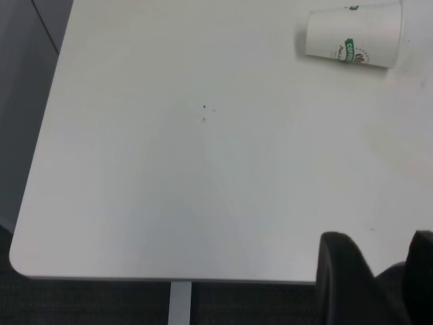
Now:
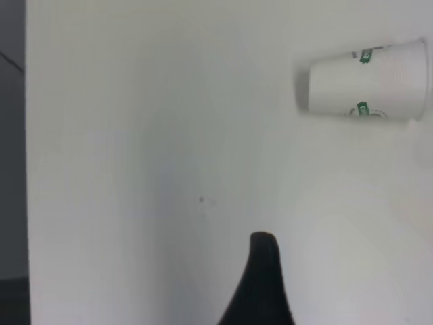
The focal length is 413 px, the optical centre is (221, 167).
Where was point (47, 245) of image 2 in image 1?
[56, 122]
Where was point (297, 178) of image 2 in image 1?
[287, 105]
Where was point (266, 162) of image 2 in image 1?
[262, 90]
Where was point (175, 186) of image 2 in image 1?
[181, 96]
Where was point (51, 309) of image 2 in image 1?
[46, 172]
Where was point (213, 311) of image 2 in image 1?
[196, 193]
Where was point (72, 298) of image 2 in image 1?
[68, 166]
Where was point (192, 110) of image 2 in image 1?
[207, 45]
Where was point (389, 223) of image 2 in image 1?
[361, 147]
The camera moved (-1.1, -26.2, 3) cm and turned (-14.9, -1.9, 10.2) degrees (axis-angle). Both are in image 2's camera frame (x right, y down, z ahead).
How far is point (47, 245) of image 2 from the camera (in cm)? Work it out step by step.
Match in image 1: (56, 122)
Lens distortion: small
Without the rotation = (56, 122) rotated by (14.9, 1.9, -10.2) degrees = (48, 41)
Shift in y = 41 - 245 = -204 px
Pixels from centre = 41 - 167 = -126 px
Depth = (focal length * move down - pixels from centre * move ahead) / shift = (413 * (-26.2) - (-126) * 3) / (-204) = (-10820.6 - (-378)) / (-204) = -10442.6 / (-204) = 51.2 cm
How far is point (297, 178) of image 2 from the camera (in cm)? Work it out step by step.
Match in image 1: (287, 105)
Lens distortion: small
Without the rotation = (287, 105) rotated by (14.9, 1.9, -10.2) degrees = (284, -26)
Shift in y = -26 - 178 = -204 px
Pixels from centre = -26 - 167 = -193 px
Depth = (focal length * move down - pixels from centre * move ahead) / shift = (413 * (-26.2) - (-193) * 3) / (-204) = (-10820.6 - (-579)) / (-204) = -10241.6 / (-204) = 50.2 cm
